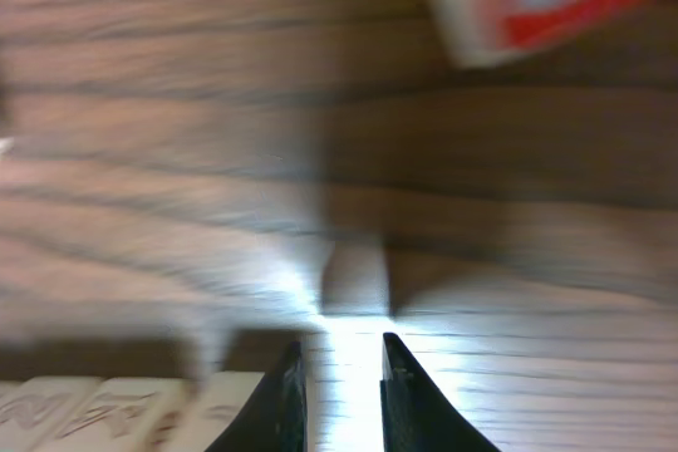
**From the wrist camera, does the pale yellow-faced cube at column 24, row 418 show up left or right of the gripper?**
Left

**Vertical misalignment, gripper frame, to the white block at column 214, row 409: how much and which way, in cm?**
2.2 centimetres down

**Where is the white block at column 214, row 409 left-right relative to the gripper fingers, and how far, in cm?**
3.2 centimetres left

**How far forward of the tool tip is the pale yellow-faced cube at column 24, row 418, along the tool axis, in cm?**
1.0 centimetres

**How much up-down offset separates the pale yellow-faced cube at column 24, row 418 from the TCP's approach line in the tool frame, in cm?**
2.8 centimetres down

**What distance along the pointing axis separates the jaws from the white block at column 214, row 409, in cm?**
0.8 centimetres

